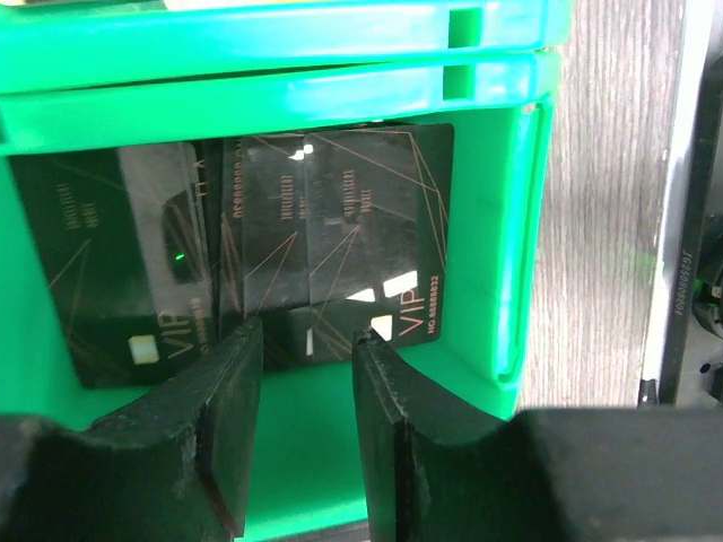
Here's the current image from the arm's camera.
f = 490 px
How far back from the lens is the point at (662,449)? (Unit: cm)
About 3.5 centimetres from the camera.
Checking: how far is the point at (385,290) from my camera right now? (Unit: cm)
Its depth is about 18.2 centimetres.
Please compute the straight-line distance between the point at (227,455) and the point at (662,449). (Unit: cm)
Roughly 7.1 centimetres.
